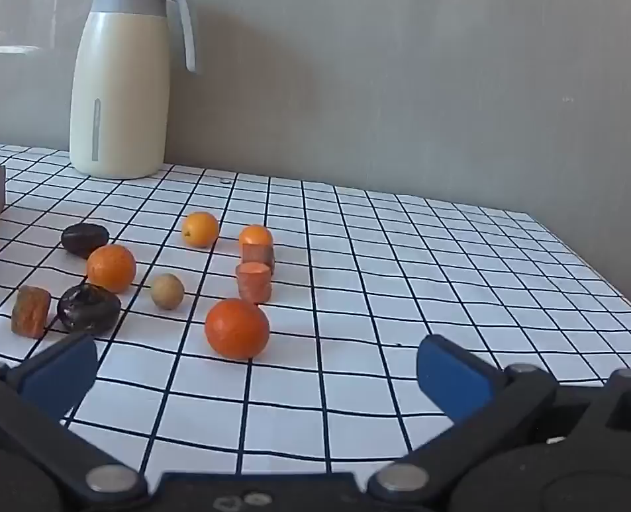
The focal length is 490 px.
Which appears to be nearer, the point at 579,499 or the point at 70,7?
the point at 579,499

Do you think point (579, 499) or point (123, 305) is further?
point (123, 305)

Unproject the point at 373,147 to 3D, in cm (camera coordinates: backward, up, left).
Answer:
(-72.8, 16.2, -8.9)

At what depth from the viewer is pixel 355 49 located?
0.670 metres

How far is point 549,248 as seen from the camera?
0.637 meters

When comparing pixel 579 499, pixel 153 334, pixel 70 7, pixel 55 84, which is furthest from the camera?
pixel 55 84

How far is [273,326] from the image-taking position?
1.202ft

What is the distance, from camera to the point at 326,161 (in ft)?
2.403

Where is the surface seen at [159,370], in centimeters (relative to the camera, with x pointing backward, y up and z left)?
(-29.3, -7.3, 9.6)

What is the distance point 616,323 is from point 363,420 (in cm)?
33.5

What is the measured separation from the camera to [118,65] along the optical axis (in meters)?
0.534

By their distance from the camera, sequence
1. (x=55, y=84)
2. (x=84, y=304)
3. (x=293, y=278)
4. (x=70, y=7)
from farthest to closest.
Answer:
(x=55, y=84) → (x=70, y=7) → (x=293, y=278) → (x=84, y=304)

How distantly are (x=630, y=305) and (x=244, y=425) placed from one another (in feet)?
1.547

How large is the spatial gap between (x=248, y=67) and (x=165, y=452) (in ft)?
1.890

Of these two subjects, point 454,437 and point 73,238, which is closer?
point 454,437

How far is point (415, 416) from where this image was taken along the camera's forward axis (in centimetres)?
29.6

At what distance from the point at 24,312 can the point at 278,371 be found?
171 millimetres

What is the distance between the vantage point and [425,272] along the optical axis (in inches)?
19.71

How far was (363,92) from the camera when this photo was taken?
69.6cm

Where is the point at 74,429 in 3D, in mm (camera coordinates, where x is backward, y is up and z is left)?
(-230, -96, 126)

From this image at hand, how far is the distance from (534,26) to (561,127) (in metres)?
0.172

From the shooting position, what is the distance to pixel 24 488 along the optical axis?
0.048m

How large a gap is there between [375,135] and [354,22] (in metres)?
0.172
